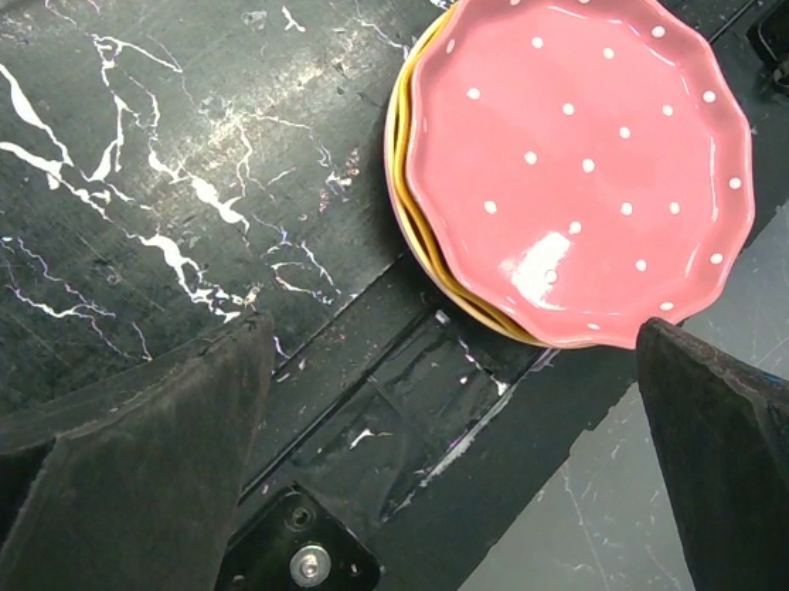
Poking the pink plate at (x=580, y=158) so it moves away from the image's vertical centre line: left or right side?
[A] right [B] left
[B] left
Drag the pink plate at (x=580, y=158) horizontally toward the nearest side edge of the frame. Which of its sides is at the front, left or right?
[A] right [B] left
[A] right
